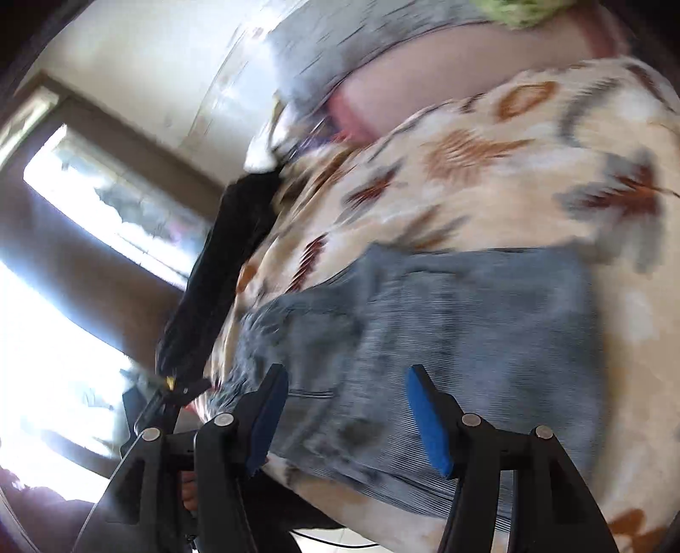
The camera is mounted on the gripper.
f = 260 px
### I'm trying to figure out if the point at x=386, y=114 or the point at x=564, y=359 is closer to the camera. Which?
Pretty sure it's the point at x=564, y=359.

### Which is closest to the camera between the point at x=372, y=238 and the point at x=357, y=375?
The point at x=357, y=375 is closer.

### Can you tell how far the point at x=467, y=98 is from the camera? Measure in millimeters.
I'd estimate 377mm.

### the depth at the point at x=387, y=376? Measure in millimeters.
Its depth is about 213mm.

